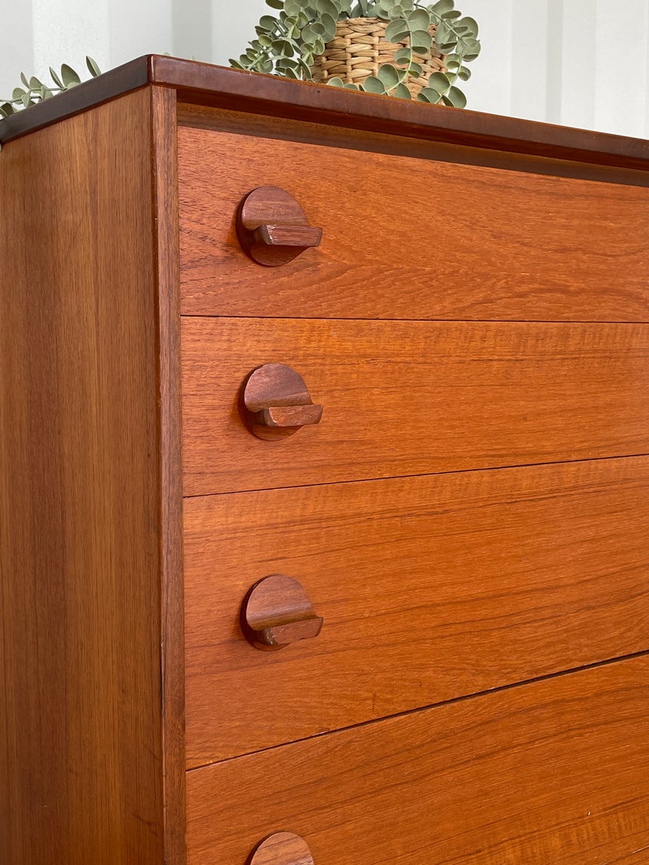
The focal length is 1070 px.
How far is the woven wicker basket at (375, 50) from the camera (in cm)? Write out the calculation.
Edges: (324, 48), (445, 68)
True span ~ 12.1 cm
Span in pixels = sqrt((445 - 324)**2 + (68 - 48)**2) = 123 px
Depth = focal length * true span / span in pixels = 1070 * 12.1 / 123 = 105.3 cm
